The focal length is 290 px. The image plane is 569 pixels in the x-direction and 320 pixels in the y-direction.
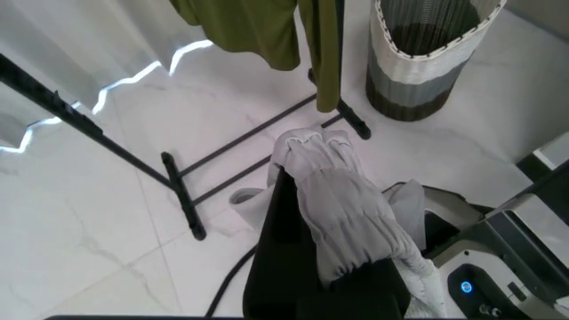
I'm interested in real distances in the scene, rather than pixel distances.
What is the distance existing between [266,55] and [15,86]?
0.517m

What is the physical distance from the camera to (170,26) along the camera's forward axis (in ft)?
4.370

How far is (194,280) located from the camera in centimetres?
97.0

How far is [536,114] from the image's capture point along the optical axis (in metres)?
1.044

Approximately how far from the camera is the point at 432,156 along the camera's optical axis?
1.037 m

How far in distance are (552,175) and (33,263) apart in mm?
1565

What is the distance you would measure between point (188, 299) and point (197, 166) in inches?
18.97

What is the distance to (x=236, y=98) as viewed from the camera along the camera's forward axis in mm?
1282

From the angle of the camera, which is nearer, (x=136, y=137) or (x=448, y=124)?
(x=448, y=124)

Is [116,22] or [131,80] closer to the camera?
[116,22]

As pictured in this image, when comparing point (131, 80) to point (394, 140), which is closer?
point (394, 140)

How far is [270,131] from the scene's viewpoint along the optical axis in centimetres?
117.7

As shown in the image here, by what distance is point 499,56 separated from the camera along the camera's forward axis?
3.848ft

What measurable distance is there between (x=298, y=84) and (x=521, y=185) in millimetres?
889

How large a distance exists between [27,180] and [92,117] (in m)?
0.381

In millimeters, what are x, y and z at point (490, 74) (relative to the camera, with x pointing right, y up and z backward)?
(831, 350, -1144)

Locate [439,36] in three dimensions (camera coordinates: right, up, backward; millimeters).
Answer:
(598, 476, -1091)

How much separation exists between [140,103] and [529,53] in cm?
167.8

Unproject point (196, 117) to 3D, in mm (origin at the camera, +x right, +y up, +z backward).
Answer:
(-375, 193, -1268)

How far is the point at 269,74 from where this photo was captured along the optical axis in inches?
51.56

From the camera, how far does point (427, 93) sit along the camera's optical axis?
2.936 ft
